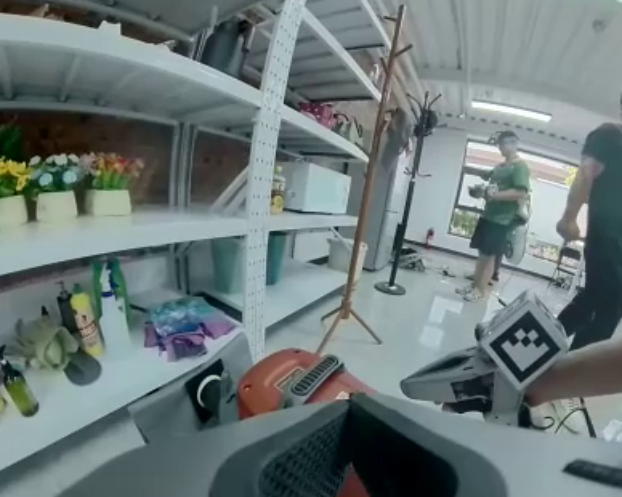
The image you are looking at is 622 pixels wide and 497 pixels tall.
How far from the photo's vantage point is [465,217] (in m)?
4.606

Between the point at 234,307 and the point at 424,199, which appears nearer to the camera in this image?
the point at 234,307

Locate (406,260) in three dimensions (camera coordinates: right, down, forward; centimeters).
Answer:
(117.0, 13.3, 282.3)

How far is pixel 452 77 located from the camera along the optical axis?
2.712 m

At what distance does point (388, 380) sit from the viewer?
0.913m

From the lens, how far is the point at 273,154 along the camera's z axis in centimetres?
86.9

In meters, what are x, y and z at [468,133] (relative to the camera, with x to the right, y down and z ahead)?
(3.186, -2.524, 4.255)

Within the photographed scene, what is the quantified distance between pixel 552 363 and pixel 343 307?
1046 millimetres

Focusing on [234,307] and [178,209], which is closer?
[178,209]

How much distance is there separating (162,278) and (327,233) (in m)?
1.682

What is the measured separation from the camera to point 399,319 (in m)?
1.494

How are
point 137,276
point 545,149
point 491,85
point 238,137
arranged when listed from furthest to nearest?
point 545,149 > point 491,85 > point 238,137 > point 137,276

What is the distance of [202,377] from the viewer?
385 millimetres

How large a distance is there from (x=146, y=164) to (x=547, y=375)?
1.486 metres

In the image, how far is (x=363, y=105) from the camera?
8.704 feet

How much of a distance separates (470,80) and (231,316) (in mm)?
3898

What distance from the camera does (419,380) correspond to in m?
0.242

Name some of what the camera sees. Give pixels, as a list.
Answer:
- vacuum cleaner [290,385]
